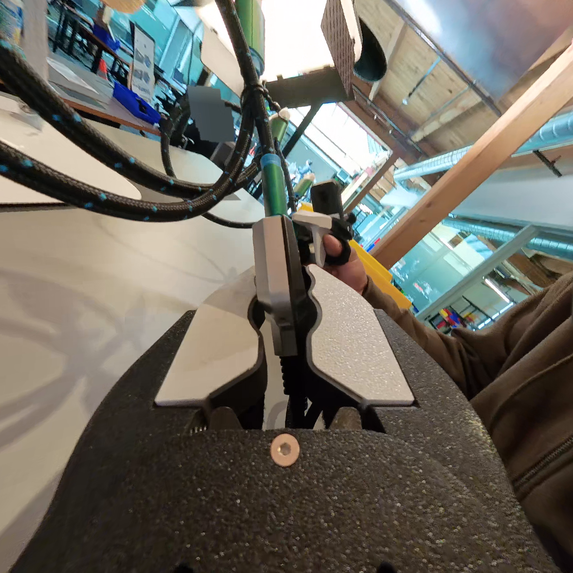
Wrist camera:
Guess how far the wooden beam seen at (465, 173) is from the lens. Answer in a sentence. The wooden beam seen at (465, 173) sits about 155.3 centimeters away.
The pale table seen at (93, 294) closer than 40 centimeters to the lens? (Y/N) Y
What's the camera depth reading for point (247, 399)? Tell me briefly. 7.2 centimeters or so.
Give the depth of point (209, 152) relative to the camera. Tell me briefly. Approximately 176.5 centimeters.
Nearer to camera: point (2, 446), or point (563, 526)? Answer in a sentence. I'd say point (2, 446).
What's the distance to point (96, 196) from the camera position? Answer in a sentence. It's 6.3 centimeters away.
